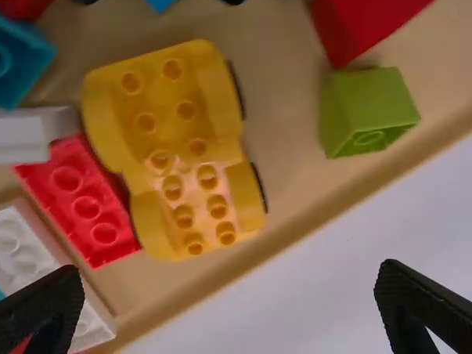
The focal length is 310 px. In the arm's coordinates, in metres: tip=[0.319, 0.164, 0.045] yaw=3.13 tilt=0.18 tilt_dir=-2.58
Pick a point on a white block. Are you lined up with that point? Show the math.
White block: at (30, 252)
Spot straight below the gripper: (214, 210)
Error right in the image: about -0.088 m
Error up in the image: about -0.022 m
Image right, in the arm's axes = (cos(yaw), sin(yaw)) = (cos(3.13), sin(3.13)) = (-1.000, 0.012)
Image up, in the arm's axes = (-sin(yaw), cos(yaw)) = (-0.012, -1.000)
Move = error right * image right + error up * image up = -0.088 * (-1.000, 0.012) + (-0.022) * (-0.012, -1.000) = (0.088, 0.021) m
Goal = tip + move = (0.319, 0.164) + (0.088, 0.021) = (0.407, 0.185) m
Length of the move = sqrt(0.088^2 + 0.021^2) = 0.090 m
Lined up (within 0.02 m)? 0.090 >= 0.02, so no
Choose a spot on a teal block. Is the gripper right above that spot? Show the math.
Teal block: at (6, 56)
Spot straight below the gripper: (214, 210)
Error right in the image: about -0.072 m
Error up in the image: about 0.066 m
Image right, in the arm's axes = (cos(yaw), sin(yaw)) = (cos(3.13), sin(3.13)) = (-1.000, 0.012)
Image up, in the arm's axes = (-sin(yaw), cos(yaw)) = (-0.012, -1.000)
Move = error right * image right + error up * image up = -0.072 * (-1.000, 0.012) + 0.066 * (-0.012, -1.000) = (0.071, -0.067) m
Goal = tip + move = (0.319, 0.164) + (0.071, -0.067) = (0.390, 0.097) m
Length of the move = sqrt(0.071^2 + (-0.067)^2) = 0.098 m
Lined up (within 0.02 m)? 0.098 >= 0.02, so no
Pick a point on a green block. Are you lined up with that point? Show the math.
Green block: at (366, 111)
Spot straight below the gripper: (214, 210)
Error right in the image: about 0.068 m
Error up in the image: about 0.042 m
Image right, in the arm's axes = (cos(yaw), sin(yaw)) = (cos(3.13), sin(3.13)) = (-1.000, 0.012)
Image up, in the arm's axes = (-sin(yaw), cos(yaw)) = (-0.012, -1.000)
Move = error right * image right + error up * image up = 0.068 * (-1.000, 0.012) + 0.042 * (-0.012, -1.000) = (-0.069, -0.041) m
Goal = tip + move = (0.319, 0.164) + (-0.069, -0.041) = (0.250, 0.123) m
Length of the move = sqrt((-0.069)^2 + (-0.041)^2) = 0.080 m
Lined up (within 0.02 m)? 0.080 >= 0.02, so no
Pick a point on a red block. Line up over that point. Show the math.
Red block: at (362, 13)
Spot straight below the gripper: (214, 210)
Error right in the image: about 0.057 m
Error up in the image: about 0.080 m
Image right, in the arm's axes = (cos(yaw), sin(yaw)) = (cos(3.13), sin(3.13)) = (-1.000, 0.012)
Image up, in the arm's axes = (-sin(yaw), cos(yaw)) = (-0.012, -1.000)
Move = error right * image right + error up * image up = 0.057 * (-1.000, 0.012) + 0.080 * (-0.012, -1.000) = (-0.058, -0.079) m
Goal = tip + move = (0.319, 0.164) + (-0.058, -0.079) = (0.261, 0.085) m
Length of the move = sqrt((-0.058)^2 + (-0.079)^2) = 0.098 m
Lined up to begin with (within 0.02 m)? 0.098 >= 0.02, so no
